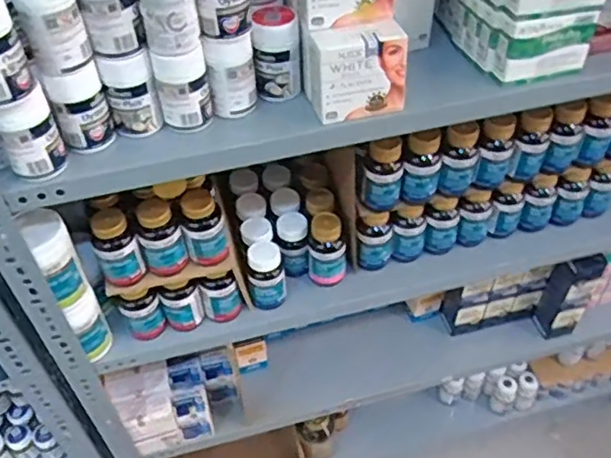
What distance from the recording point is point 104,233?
722 mm

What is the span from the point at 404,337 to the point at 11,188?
82.8cm

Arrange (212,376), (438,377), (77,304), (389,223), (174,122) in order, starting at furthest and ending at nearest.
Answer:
1. (438,377)
2. (212,376)
3. (389,223)
4. (77,304)
5. (174,122)

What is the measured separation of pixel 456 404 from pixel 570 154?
75.4 cm

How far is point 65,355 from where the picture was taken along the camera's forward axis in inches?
31.11

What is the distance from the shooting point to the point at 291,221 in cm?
87.6

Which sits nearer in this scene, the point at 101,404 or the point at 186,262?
the point at 186,262

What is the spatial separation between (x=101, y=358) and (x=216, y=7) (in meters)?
0.510

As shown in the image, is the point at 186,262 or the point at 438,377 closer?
the point at 186,262

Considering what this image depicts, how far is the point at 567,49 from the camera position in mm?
658

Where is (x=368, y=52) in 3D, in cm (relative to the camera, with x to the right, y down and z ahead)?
(6.3, -17.5, 59.7)

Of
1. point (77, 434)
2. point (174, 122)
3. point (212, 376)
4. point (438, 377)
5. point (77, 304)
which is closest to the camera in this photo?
point (174, 122)

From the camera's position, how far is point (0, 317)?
728 mm

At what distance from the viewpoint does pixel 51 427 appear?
942 mm

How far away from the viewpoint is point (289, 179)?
924mm

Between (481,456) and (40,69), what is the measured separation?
127.0 centimetres

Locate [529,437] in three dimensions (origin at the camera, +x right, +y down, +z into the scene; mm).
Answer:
(527, 490, 1424)

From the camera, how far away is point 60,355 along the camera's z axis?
79.1 cm

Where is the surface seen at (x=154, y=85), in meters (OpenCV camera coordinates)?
(-0.153, -0.145, 0.610)

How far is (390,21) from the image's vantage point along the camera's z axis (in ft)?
2.019

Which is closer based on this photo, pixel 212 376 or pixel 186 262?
pixel 186 262

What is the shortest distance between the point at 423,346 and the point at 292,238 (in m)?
0.485

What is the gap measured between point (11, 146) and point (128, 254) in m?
0.220
